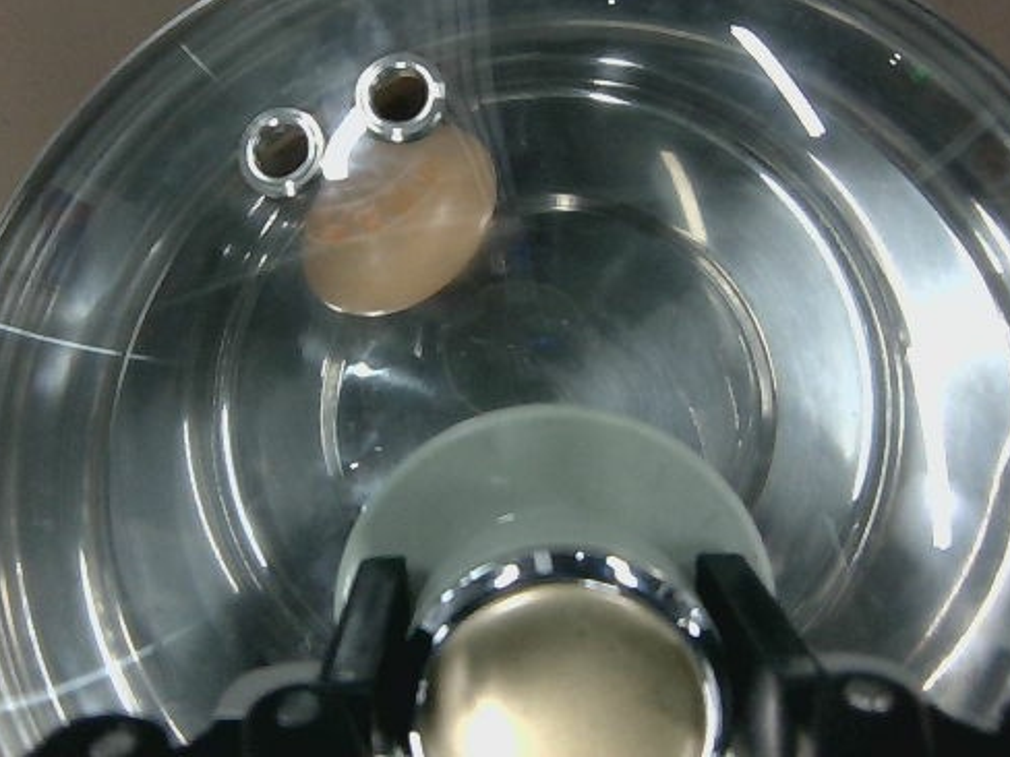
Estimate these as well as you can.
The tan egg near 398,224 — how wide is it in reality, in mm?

50

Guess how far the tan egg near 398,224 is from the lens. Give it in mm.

251

